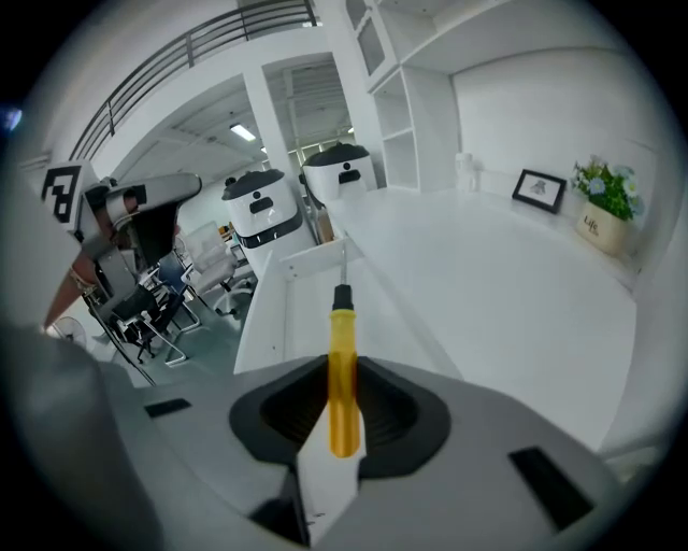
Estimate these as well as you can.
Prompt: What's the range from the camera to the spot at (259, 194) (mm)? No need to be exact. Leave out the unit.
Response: 982

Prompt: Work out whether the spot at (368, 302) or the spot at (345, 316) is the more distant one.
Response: spot at (368, 302)

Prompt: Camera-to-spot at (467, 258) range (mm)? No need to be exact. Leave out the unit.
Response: 217

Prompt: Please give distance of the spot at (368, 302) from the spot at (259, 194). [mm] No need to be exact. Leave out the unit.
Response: 1101

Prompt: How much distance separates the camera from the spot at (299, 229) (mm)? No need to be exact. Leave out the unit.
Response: 1266

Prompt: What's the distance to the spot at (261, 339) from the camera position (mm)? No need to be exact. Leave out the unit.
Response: 256

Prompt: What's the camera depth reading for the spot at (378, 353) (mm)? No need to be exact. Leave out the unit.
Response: 273

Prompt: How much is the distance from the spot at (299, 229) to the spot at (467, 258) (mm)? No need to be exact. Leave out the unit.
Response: 1245

